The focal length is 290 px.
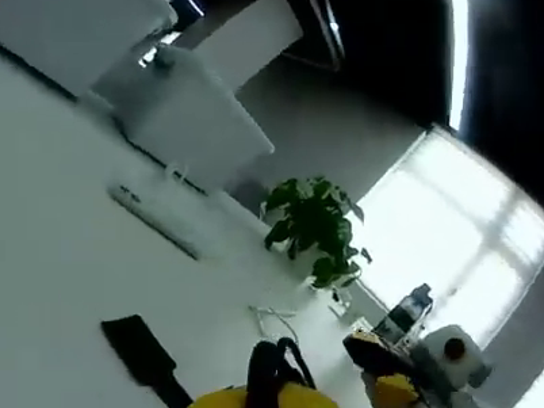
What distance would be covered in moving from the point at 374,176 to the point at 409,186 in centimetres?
36.9

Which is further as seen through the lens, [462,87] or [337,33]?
[337,33]

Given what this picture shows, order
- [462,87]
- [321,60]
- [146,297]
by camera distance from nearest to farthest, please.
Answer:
1. [146,297]
2. [462,87]
3. [321,60]

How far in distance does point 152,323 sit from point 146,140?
22.27 inches

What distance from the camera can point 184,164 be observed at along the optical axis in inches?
30.92

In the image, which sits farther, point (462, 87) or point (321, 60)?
point (321, 60)

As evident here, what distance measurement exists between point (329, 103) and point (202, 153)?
2.96m

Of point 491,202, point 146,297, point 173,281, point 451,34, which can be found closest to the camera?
point 146,297

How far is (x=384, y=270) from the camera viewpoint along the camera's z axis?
2.38 metres

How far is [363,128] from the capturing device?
302.9 cm

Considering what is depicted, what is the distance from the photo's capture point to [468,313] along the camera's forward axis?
1941mm

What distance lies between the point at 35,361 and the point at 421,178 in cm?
295.9

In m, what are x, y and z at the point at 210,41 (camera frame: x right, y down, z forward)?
(-0.601, -1.677, 2.533)

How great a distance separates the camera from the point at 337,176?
289.6cm

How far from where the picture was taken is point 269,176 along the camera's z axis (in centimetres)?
322.9

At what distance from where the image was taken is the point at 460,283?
206.5cm

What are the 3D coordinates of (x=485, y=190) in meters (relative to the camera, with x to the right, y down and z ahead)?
(2.074, -0.217, 2.229)

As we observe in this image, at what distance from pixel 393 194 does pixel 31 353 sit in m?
2.84

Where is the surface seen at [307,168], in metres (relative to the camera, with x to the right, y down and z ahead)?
(0.387, -0.386, 3.079)

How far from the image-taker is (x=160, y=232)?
411 millimetres

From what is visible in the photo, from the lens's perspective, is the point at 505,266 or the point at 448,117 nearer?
the point at 505,266

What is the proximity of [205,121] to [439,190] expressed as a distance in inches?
97.56

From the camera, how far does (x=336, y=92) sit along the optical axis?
3421mm
